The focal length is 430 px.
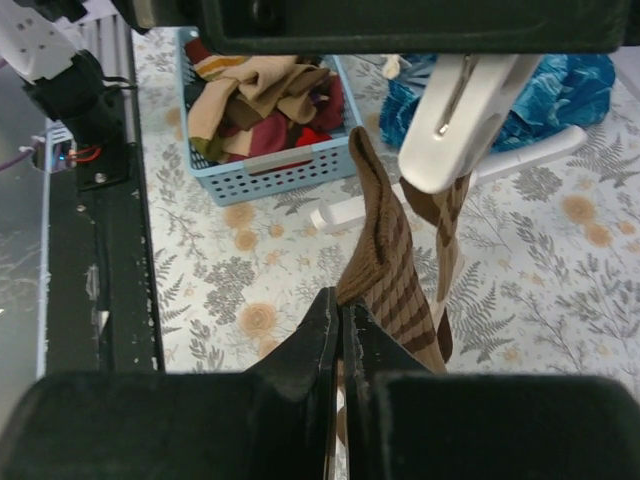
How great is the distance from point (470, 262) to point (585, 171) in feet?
0.686

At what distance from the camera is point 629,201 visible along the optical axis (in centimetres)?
51.3

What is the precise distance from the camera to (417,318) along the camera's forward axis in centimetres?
19.1

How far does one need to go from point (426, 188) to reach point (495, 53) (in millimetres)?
35

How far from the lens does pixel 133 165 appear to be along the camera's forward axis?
620 millimetres

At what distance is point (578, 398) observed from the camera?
0.104ft

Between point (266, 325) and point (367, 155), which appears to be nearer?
point (367, 155)

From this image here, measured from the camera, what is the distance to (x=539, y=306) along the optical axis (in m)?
0.461

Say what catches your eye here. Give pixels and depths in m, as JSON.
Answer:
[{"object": "blue basket", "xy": [266, 172], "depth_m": 0.526}, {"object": "white clip", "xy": [461, 110], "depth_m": 0.093}]

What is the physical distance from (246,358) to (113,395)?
45.5cm

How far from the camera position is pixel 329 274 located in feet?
1.665

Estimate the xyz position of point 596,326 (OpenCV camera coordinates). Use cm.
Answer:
(29.7, 9.3, 44.3)

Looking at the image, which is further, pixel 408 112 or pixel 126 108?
pixel 126 108

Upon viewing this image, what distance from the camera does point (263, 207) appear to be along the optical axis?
0.565 metres

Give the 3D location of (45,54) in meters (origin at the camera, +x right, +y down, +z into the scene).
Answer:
(-0.306, -0.208, 0.500)

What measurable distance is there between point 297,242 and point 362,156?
396 mm

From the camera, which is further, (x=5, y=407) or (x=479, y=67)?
(x=5, y=407)

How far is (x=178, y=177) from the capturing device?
60.4 cm
